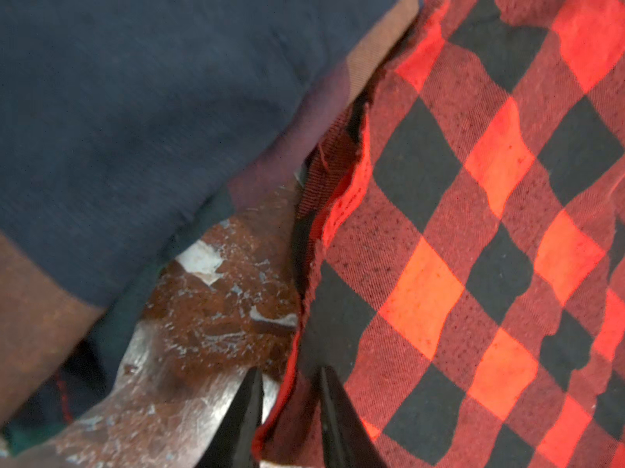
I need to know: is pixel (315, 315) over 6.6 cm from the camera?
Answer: yes
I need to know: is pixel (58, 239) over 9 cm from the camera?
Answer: no
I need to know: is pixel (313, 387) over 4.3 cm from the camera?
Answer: yes
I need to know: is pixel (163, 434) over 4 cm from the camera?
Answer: yes
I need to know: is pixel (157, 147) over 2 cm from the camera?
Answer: yes
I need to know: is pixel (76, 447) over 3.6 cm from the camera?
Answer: yes
